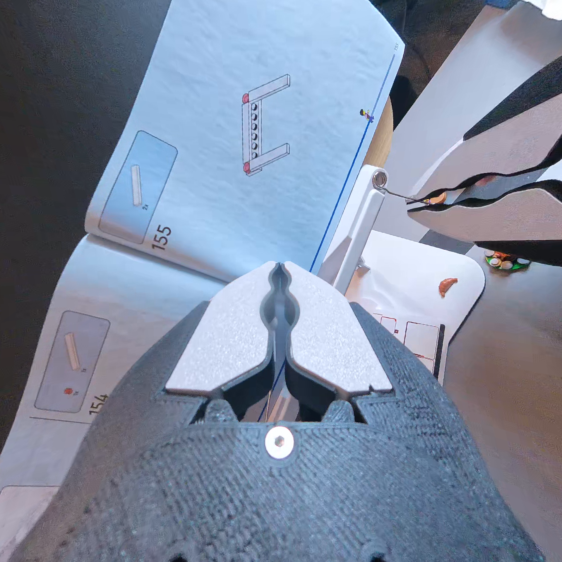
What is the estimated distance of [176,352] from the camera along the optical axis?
0.07 meters

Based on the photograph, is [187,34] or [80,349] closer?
[187,34]

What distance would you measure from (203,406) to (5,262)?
123 millimetres

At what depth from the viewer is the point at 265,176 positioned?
131 mm

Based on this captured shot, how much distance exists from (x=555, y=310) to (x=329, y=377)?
233mm

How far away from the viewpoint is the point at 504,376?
0.20 metres

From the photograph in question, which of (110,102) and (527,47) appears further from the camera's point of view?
(527,47)

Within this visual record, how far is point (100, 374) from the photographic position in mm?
131

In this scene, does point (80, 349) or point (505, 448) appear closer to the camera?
point (80, 349)

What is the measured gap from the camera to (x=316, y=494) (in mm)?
43

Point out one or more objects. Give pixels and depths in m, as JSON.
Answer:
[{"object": "open instruction booklet", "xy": [243, 137], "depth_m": 0.119}]

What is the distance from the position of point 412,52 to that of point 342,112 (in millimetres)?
1337

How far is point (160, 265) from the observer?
0.402 ft

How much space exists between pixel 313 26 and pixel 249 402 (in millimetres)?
186

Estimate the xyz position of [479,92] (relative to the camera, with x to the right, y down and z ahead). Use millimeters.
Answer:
(229, -217, 271)

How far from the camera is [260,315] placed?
0.09m

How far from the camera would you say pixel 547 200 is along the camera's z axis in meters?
0.11

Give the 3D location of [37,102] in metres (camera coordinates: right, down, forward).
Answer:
(-0.092, -0.067, 0.089)
